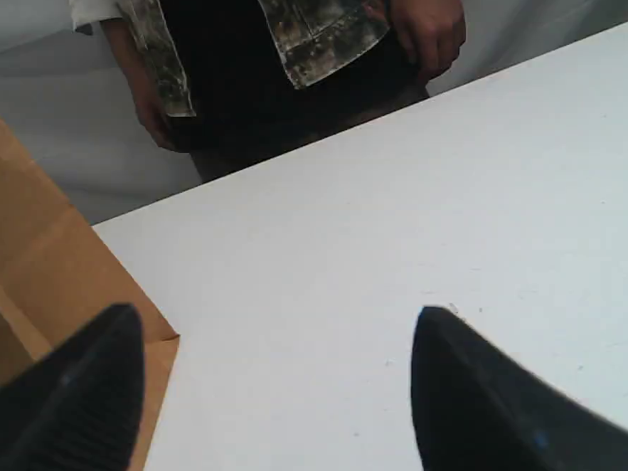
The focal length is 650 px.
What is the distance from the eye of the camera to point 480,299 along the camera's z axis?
0.41 metres

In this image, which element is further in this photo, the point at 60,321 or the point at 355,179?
the point at 355,179

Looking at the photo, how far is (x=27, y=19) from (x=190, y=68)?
37.2 centimetres

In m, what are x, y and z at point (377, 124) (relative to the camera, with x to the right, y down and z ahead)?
(0.065, -0.114, 0.663)

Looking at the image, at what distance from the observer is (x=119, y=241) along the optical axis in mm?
680

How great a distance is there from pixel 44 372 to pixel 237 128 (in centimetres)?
72.8

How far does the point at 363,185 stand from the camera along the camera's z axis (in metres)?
0.57

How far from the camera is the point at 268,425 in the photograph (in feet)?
1.28

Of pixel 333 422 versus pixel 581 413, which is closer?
pixel 581 413

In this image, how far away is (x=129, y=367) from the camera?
4.29 inches

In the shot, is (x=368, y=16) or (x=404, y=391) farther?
(x=368, y=16)

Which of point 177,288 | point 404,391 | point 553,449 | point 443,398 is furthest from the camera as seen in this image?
point 177,288

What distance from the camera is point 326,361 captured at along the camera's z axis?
41.6 centimetres

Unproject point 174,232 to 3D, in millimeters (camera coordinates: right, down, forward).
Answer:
(-140, -3, 645)

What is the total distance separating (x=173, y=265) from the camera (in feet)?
1.94

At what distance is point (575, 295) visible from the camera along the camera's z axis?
1.254 feet

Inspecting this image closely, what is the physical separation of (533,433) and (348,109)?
2.370 ft

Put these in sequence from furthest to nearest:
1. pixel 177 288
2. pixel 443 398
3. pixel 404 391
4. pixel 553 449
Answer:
1. pixel 177 288
2. pixel 404 391
3. pixel 443 398
4. pixel 553 449

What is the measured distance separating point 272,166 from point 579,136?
0.993ft

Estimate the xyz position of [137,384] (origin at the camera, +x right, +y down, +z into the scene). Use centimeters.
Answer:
(-3.1, 2.6, 11.5)

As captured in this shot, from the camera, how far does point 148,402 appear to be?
43.2 cm

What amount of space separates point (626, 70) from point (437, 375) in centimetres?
53.9

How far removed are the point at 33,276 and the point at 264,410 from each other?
0.16 metres
